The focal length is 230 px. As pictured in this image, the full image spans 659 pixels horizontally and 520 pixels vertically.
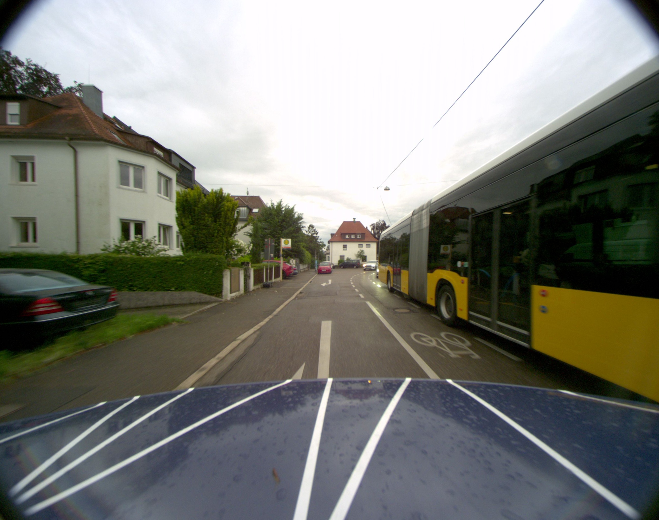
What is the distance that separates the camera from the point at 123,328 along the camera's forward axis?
5135 millimetres

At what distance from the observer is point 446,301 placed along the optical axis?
17.0 feet

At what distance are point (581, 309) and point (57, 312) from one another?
23.8 ft

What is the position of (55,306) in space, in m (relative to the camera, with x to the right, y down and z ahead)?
(-4.60, 0.73, 3.86)

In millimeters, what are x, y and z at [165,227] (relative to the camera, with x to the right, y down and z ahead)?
(-10429, -2183, 14592)

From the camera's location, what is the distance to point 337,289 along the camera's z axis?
13.8 metres

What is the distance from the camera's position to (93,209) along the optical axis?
11.7m

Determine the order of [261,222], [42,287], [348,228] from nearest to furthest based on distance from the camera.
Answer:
[42,287]
[261,222]
[348,228]

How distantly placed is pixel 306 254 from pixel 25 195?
25588mm

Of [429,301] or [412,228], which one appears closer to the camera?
[429,301]

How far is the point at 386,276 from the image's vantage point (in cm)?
1196

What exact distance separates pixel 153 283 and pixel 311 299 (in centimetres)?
631

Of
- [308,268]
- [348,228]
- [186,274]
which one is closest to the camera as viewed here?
[186,274]

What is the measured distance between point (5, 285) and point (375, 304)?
884 cm

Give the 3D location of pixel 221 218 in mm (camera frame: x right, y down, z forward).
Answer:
(-4433, -1781, 9365)

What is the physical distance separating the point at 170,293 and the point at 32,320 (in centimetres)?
568

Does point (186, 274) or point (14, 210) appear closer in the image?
point (186, 274)

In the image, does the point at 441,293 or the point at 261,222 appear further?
the point at 261,222

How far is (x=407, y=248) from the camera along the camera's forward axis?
320 inches

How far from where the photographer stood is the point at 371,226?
65.0 meters

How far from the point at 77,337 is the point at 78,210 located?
12.1m

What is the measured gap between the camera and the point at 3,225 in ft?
37.7

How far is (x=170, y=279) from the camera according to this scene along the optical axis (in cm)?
903
